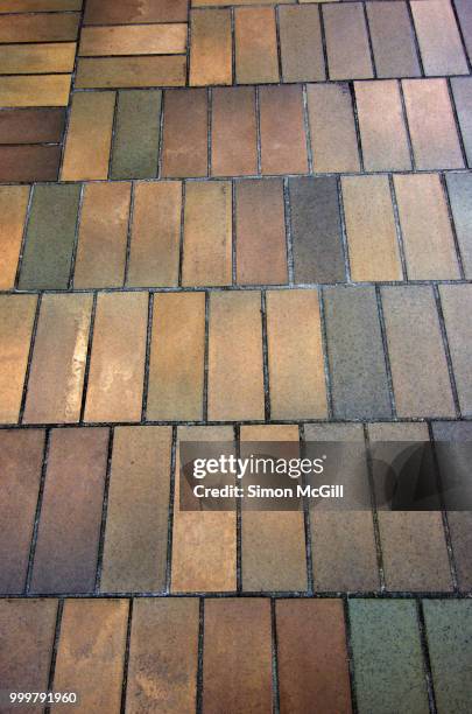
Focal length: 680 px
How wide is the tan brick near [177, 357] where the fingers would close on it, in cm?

8.7 cm wide.

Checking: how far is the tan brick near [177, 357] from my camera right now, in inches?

44.2 in from the camera.

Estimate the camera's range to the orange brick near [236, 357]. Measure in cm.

Estimated at 112.1 cm.

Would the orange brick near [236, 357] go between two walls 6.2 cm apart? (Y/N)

N.

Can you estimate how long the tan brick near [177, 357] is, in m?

0.209 m, roughly.

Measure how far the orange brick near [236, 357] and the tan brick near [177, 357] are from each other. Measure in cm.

It's about 9.7 cm.

